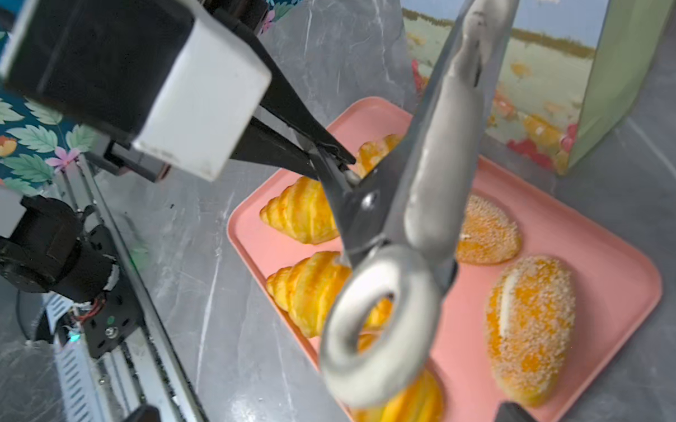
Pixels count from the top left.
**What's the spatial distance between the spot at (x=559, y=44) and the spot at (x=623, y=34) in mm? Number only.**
43

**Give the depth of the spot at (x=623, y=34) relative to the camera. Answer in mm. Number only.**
287

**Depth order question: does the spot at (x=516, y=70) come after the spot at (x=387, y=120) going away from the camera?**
no

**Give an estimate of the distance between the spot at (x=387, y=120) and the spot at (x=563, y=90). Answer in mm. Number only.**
219

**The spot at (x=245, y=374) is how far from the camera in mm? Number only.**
386

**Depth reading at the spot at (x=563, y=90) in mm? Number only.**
322

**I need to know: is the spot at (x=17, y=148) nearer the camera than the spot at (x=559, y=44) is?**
no

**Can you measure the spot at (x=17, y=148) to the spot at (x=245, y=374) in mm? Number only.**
591

